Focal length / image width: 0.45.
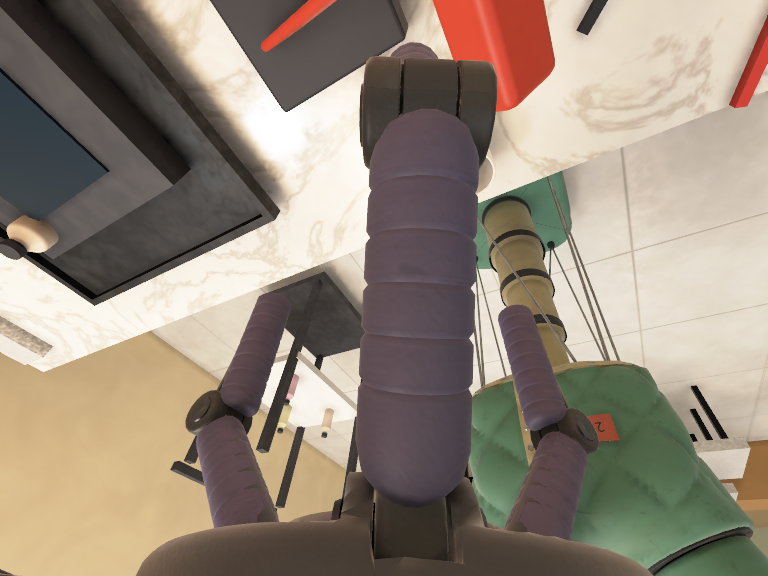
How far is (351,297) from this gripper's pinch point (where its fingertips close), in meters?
1.888

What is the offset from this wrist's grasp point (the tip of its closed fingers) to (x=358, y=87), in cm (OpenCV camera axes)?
(-4.2, -27.6, 38.5)

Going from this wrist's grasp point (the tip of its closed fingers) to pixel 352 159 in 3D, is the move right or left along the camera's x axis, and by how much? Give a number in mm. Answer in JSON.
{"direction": "left", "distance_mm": 57}

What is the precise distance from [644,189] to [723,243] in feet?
1.640

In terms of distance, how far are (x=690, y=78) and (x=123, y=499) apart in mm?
2818

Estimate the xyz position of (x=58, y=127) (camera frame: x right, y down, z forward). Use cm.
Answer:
(-44.3, -21.9, 48.8)

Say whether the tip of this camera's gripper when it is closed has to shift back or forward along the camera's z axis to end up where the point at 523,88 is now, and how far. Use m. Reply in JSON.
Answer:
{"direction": "forward", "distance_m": 0.095}

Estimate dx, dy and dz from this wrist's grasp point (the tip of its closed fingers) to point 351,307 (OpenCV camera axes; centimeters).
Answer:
(-17.9, 11.7, 178.5)

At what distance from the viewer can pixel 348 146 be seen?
576 mm

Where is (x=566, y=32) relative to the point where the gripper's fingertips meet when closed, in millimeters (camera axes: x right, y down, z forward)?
(224, -309, 320)

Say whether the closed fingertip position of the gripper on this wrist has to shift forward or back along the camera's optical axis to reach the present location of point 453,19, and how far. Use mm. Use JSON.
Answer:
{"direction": "forward", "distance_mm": 81}

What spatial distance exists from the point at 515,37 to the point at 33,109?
60.8cm

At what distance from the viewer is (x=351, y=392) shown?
2.717m

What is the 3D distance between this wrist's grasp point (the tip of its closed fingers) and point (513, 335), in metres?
0.054

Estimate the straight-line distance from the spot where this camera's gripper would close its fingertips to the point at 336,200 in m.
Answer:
0.544

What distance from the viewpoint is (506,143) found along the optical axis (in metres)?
0.550

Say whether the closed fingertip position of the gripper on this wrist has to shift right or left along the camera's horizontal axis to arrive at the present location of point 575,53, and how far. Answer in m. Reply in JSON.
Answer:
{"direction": "right", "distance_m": 0.243}

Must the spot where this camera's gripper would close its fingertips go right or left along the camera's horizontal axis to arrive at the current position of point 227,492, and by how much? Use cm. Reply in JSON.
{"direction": "left", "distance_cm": 4.4}

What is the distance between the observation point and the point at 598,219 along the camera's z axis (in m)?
1.536

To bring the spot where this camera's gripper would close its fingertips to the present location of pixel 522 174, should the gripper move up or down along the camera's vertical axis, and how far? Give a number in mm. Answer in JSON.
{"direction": "up", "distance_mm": 171}
